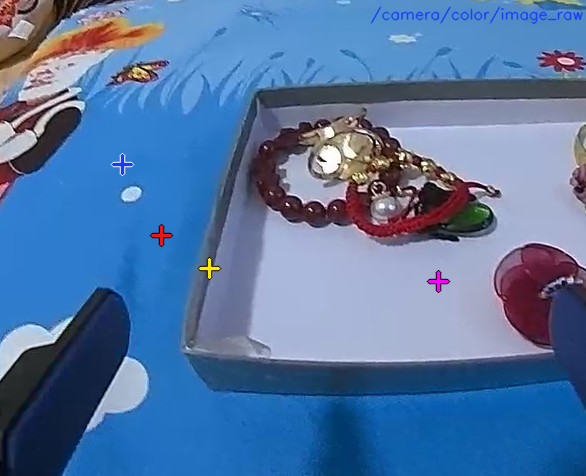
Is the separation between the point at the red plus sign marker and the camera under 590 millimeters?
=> yes
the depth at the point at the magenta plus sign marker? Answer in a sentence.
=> The point at the magenta plus sign marker sits about 220 millimeters away.
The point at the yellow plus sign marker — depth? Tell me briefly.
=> Roughly 207 millimeters.
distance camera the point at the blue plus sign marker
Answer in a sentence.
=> It's roughly 307 millimeters from the lens.
